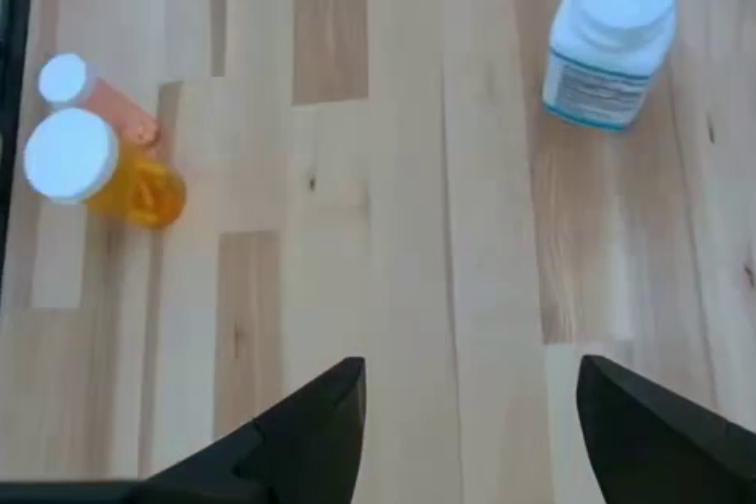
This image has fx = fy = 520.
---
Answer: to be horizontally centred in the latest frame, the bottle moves left.
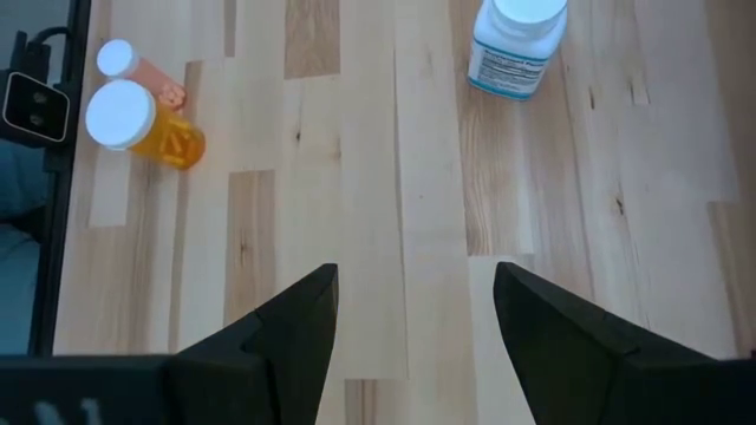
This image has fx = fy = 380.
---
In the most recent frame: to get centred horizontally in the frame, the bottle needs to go left.
